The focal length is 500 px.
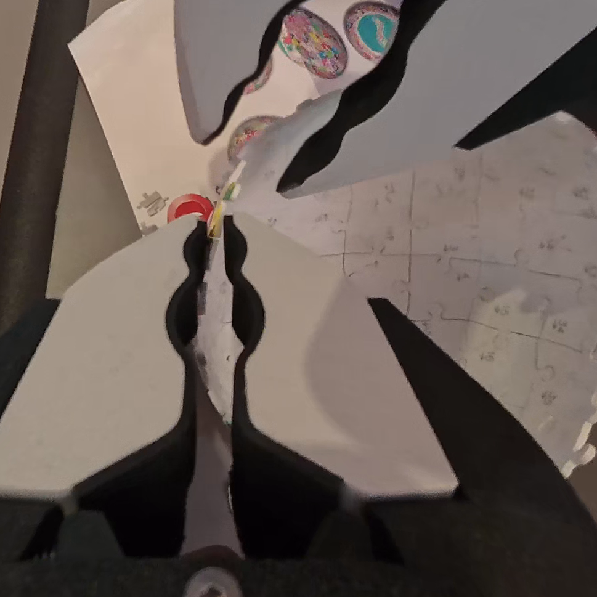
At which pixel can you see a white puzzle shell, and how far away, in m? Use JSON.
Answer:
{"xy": [513, 278], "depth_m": 0.195}

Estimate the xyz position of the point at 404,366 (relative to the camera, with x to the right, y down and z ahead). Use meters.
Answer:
(0.016, 0.010, 0.086)

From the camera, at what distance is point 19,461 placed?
2.48 inches

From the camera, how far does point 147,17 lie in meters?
0.211

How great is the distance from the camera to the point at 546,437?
167mm

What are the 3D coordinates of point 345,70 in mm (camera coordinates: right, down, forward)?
(21, -122, 257)

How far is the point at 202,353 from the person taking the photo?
152 millimetres

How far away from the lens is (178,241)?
108 millimetres

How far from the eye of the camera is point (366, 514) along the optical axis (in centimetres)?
6.6

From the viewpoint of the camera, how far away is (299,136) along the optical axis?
0.150 m

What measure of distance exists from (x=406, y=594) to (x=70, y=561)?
1.36 inches

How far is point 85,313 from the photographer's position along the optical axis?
3.41 inches
